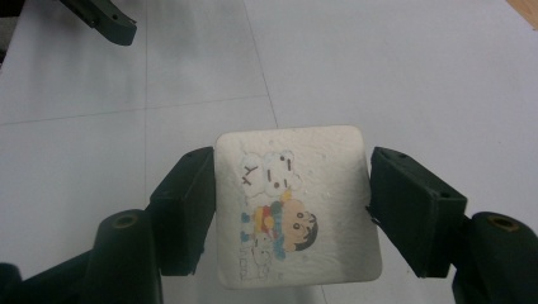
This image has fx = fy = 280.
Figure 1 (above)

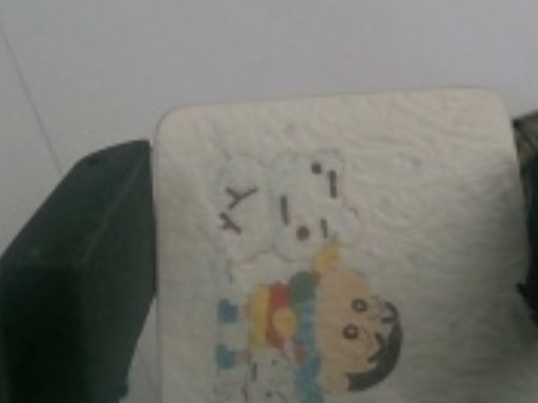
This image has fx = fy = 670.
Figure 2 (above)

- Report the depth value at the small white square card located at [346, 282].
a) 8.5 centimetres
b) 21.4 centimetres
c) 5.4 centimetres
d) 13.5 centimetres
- a
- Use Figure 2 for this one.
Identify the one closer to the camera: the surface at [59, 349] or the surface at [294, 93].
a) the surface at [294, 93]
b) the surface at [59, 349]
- b
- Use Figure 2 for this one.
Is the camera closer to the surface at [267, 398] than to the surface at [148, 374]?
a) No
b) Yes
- b
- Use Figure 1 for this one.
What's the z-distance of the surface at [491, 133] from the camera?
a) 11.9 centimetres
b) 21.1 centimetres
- b
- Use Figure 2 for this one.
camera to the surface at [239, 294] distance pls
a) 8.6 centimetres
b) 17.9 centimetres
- a
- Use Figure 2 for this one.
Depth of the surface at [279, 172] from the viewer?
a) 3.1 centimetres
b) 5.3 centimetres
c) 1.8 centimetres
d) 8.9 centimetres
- d
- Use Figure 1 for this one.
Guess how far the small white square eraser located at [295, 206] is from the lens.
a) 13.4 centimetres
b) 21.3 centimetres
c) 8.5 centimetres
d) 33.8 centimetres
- c
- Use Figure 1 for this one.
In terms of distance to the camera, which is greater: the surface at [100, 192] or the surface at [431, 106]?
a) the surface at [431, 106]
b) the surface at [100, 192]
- a
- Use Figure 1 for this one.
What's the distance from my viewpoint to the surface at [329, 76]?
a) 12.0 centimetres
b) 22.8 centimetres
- b
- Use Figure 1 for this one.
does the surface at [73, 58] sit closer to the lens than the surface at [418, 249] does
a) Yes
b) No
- b
